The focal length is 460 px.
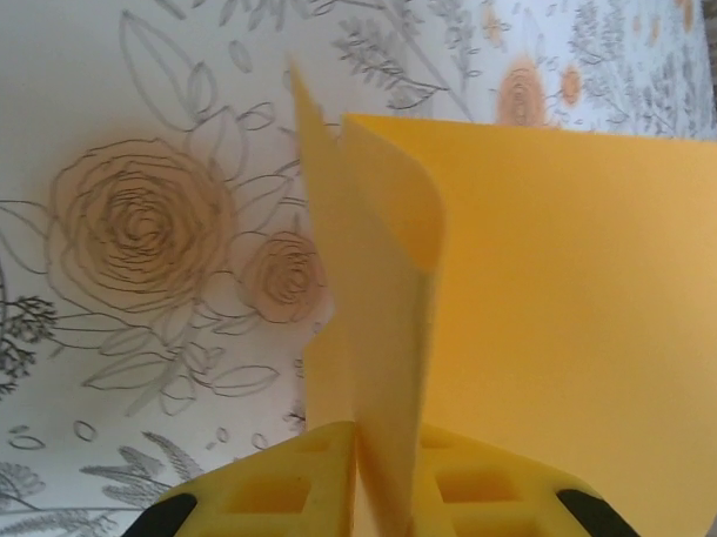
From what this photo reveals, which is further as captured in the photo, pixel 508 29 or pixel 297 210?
pixel 508 29

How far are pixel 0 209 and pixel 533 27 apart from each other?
0.705 feet

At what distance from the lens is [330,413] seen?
138mm

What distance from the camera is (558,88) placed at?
0.232m

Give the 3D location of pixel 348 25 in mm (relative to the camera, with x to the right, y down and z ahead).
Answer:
(-3, -72, 135)

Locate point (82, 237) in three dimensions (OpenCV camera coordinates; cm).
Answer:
(-5.7, -0.6, 9.6)

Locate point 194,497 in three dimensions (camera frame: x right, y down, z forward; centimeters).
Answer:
(-2.2, 3.1, 6.3)

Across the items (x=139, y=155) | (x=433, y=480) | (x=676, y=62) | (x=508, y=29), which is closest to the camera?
(x=433, y=480)

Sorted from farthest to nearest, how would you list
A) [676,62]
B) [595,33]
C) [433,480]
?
[676,62], [595,33], [433,480]

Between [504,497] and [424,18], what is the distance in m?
0.151

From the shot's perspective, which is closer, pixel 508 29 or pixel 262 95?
pixel 262 95

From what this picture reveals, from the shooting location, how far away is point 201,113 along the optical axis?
0.109 metres

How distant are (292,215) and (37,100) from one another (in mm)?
63

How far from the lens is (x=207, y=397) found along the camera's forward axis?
12.1 centimetres

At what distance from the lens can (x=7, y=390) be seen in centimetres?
9.1

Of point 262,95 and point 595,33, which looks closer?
point 262,95

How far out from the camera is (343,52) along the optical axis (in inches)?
5.33

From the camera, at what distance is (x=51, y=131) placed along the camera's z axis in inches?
3.53

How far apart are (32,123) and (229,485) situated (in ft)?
0.250

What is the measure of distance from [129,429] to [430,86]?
14.2 cm

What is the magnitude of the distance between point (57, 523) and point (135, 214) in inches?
2.72

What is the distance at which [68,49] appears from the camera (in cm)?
9.0

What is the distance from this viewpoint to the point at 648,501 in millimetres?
165
